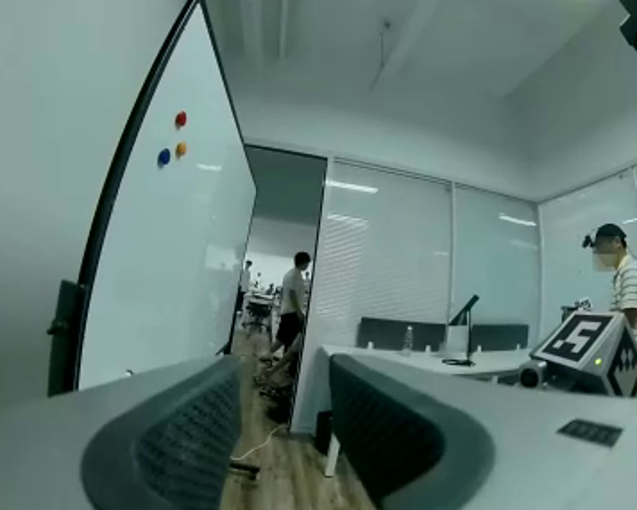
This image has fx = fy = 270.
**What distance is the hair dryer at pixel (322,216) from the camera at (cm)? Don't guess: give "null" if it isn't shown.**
null

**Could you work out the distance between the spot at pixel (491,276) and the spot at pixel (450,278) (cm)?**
~47cm

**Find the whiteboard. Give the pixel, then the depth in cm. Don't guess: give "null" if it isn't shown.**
(174,222), 46cm

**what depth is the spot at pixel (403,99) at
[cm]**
Maybe 238cm.

